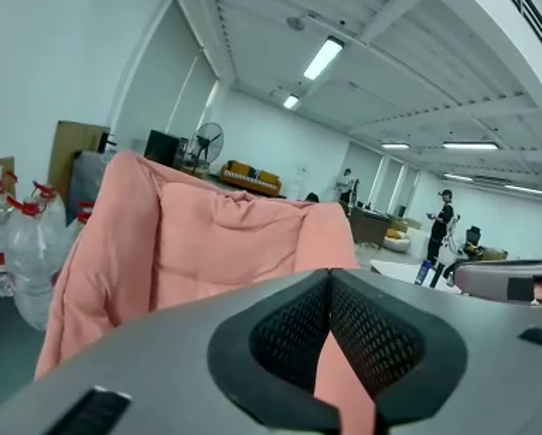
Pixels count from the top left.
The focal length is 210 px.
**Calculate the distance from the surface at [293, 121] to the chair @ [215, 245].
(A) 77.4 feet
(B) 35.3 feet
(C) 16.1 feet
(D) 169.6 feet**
C

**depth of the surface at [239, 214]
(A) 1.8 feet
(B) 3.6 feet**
A

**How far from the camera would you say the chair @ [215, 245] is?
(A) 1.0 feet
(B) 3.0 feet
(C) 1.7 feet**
C

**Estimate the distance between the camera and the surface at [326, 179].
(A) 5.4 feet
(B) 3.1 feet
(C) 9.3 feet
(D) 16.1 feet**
D

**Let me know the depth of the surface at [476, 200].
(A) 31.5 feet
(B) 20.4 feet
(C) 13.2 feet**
C

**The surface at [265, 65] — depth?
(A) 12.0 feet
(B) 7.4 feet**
A

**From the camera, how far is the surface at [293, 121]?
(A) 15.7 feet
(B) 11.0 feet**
A

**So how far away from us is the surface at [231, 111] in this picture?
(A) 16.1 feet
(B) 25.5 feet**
A

